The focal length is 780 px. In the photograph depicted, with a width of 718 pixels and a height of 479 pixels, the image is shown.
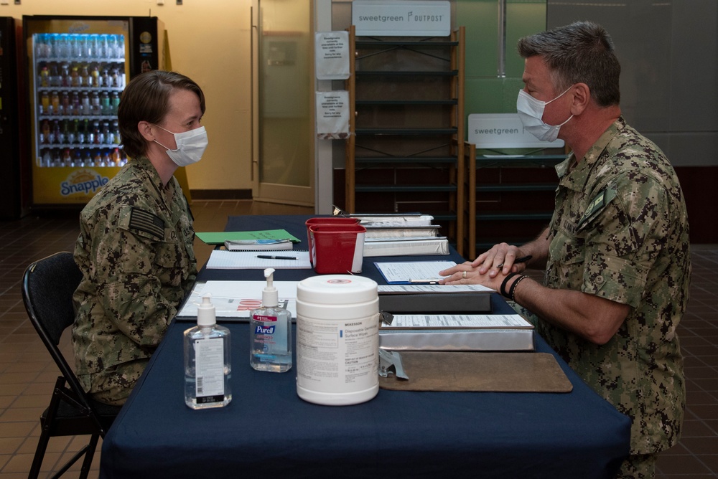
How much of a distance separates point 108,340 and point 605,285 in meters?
1.38

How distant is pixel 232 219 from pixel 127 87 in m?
1.17

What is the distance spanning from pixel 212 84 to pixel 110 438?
10.2 metres

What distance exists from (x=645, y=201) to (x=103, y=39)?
348 inches

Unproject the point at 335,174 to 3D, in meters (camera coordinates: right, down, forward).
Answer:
(-0.22, -0.60, 7.25)

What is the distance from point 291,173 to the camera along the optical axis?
1055 cm

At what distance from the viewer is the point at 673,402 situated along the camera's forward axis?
6.40ft

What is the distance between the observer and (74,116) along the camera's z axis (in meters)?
9.55

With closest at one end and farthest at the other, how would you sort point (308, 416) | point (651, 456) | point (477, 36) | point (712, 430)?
1. point (308, 416)
2. point (651, 456)
3. point (712, 430)
4. point (477, 36)

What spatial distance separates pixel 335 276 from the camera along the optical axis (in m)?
1.40

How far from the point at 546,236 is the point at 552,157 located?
465 cm

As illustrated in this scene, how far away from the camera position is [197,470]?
49.8 inches

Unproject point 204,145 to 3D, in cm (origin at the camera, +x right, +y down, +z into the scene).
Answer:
(-53, -33, 271)

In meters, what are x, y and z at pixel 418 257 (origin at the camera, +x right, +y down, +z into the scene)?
(0.22, 0.06, 2.82)

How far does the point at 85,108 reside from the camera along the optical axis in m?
9.55

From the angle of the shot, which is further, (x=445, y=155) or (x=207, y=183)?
(x=207, y=183)

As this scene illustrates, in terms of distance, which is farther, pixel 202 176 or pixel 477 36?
pixel 202 176

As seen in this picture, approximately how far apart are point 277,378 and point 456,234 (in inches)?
232

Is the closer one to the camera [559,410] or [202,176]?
[559,410]

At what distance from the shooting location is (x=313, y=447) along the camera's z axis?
1.27m

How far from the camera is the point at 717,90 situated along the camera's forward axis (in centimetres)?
763

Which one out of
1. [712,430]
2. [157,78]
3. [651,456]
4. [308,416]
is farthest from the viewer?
[712,430]

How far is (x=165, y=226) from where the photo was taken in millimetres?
2387
